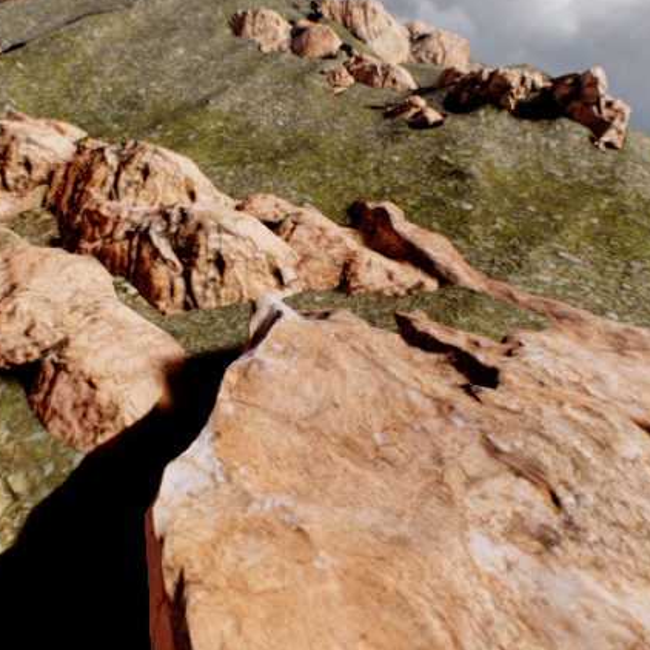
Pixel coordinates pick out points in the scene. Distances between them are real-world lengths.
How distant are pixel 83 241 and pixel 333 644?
126 ft

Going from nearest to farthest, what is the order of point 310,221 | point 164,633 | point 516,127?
point 164,633
point 310,221
point 516,127

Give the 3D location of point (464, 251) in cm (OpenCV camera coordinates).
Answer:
(1240, -688, 4598)

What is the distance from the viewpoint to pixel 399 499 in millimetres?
18128

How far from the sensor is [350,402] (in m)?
22.9

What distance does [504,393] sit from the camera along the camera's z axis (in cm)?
2463

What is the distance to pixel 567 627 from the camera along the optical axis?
15.2m

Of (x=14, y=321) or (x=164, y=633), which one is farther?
(x=14, y=321)

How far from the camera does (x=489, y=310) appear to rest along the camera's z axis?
37.8 metres

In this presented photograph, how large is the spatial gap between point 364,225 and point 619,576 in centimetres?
3731

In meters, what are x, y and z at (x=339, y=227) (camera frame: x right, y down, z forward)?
(1.29, -10.18, 50.11)

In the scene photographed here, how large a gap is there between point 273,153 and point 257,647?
60.8 metres

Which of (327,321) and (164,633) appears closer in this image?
(164,633)

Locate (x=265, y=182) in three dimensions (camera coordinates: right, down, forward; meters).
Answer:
(-7.13, -16.93, 56.32)

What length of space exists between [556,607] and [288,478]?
8.63m

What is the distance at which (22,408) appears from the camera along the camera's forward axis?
27.8m

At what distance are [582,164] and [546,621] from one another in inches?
2371

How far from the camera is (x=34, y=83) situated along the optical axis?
71.0 m

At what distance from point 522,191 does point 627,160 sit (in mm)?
17548

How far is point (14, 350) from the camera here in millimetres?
28689

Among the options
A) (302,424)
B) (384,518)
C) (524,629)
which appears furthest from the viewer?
(302,424)

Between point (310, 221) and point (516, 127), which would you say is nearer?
point (310, 221)

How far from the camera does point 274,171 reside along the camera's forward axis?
58704mm
